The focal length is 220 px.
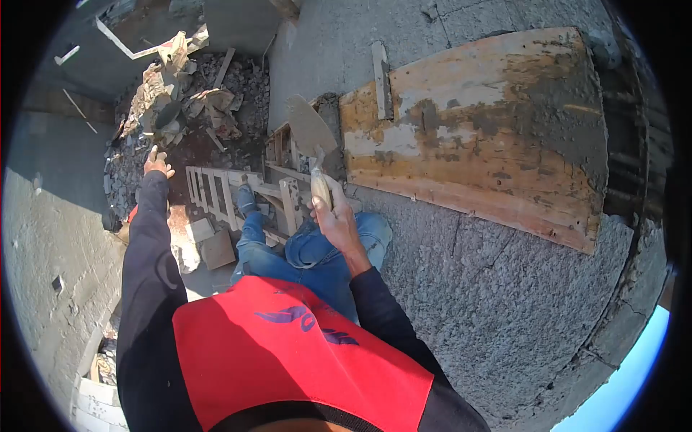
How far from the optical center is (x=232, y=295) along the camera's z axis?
12.76 inches

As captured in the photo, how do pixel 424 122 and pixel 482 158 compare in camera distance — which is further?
pixel 424 122

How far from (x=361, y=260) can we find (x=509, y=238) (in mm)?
264

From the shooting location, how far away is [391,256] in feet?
2.061

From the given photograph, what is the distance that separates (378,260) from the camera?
567 mm

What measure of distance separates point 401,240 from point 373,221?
91 millimetres

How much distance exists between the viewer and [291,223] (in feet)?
2.908

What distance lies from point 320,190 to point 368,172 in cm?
27.5

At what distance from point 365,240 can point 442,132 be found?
31.3cm

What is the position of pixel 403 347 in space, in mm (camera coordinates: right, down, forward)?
(109, 235, 344)

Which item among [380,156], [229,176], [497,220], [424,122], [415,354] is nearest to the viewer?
[497,220]

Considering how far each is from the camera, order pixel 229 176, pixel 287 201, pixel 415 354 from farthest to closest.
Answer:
pixel 229 176
pixel 287 201
pixel 415 354

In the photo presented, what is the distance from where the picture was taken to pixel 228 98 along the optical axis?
2.036 m

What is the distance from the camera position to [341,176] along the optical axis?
80.0cm

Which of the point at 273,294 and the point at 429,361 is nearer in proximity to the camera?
the point at 429,361

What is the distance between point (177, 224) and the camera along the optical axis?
2658 millimetres

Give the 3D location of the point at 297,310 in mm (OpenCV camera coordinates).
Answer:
(-74, 149, 334)

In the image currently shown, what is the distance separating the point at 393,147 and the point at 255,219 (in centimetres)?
80.7

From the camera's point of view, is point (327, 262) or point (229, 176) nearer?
point (327, 262)

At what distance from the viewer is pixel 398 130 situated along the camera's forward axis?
48.2 cm

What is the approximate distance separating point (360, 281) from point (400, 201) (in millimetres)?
243

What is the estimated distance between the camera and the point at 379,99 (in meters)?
0.502

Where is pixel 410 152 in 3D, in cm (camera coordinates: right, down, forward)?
(14.9, -14.6, 46.5)
